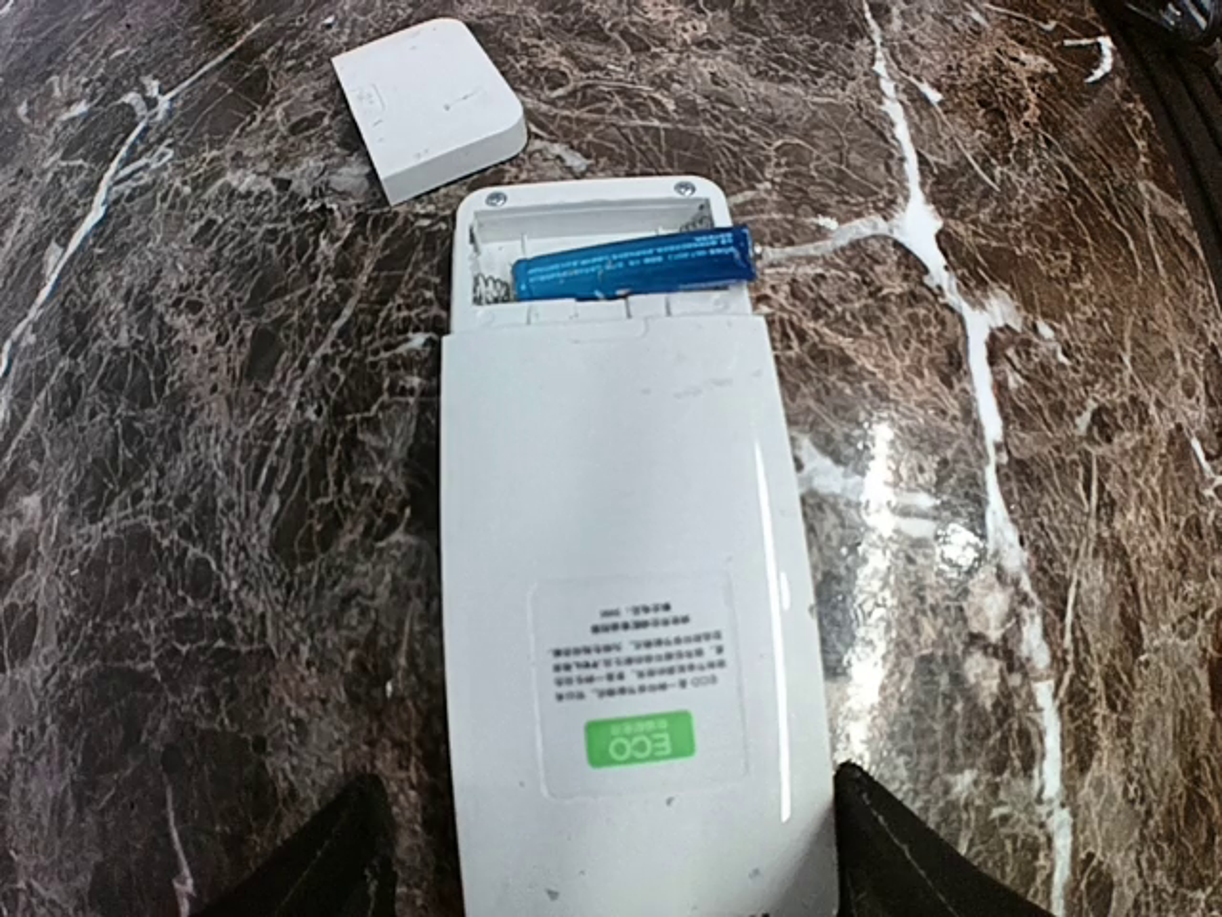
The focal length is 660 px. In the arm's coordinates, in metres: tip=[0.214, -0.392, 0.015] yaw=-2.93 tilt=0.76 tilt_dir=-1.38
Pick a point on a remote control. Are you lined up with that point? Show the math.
Remote control: pixel (621, 631)
Where the gripper would land if lowered straight down: (610, 808)
Gap right in the image ≈ 0.002 m
Gap up in the image ≈ 0.028 m
Image right, in the arm's axes = (cos(yaw), sin(yaw)) = (cos(-2.93), sin(-2.93)) = (-0.978, -0.210)
Image up, in the arm's axes = (-sin(yaw), cos(yaw)) = (0.210, -0.978)
Move = gap right * image right + gap up * image up = 0.002 * (-0.978, -0.210) + 0.028 * (0.210, -0.978) = (0.004, -0.028) m
Target = tip + move = (0.214, -0.392) + (0.004, -0.028) = (0.218, -0.420) m
Distance to move = sqrt(0.004^2 + (-0.028)^2) = 0.028 m
Lined up (within 0.02 m)? 0.028 >= 0.02, so no
